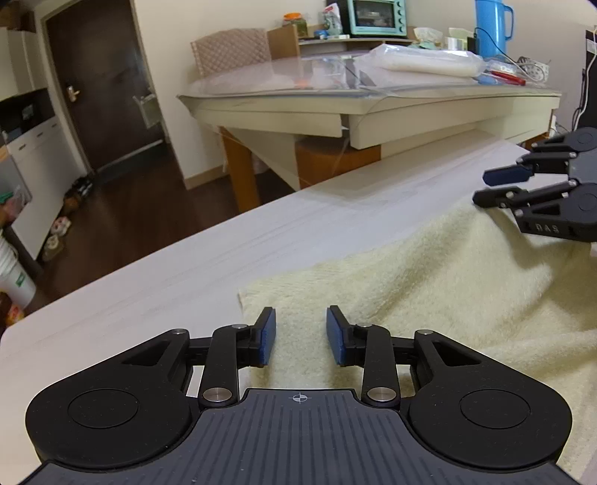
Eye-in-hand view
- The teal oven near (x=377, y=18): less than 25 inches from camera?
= no
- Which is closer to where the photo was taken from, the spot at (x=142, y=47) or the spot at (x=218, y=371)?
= spot at (x=218, y=371)
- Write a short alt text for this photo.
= A black robot gripper hovers over a cream towel on a white surface, with a second gripper at the right.
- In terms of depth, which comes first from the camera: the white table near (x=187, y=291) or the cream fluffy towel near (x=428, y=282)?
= cream fluffy towel
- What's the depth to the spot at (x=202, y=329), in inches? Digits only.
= 7.0
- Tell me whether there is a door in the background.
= Yes, there's a dark one.
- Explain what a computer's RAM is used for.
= RAM temporarily holds the data and programs a computer is actively using so the processor can reach them quickly.
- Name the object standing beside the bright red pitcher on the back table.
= The pitcher is blue, not red.
